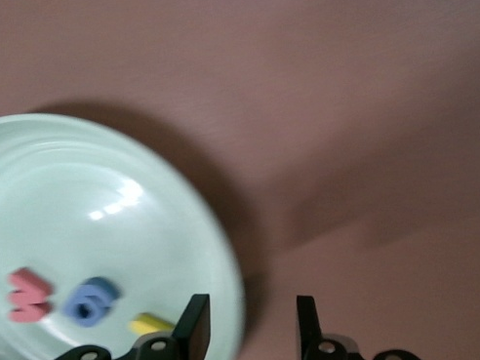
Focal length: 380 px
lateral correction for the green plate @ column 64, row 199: left
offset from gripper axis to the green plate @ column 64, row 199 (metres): 0.11 to the left and 0.05 up
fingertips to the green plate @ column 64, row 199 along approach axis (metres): 0.06
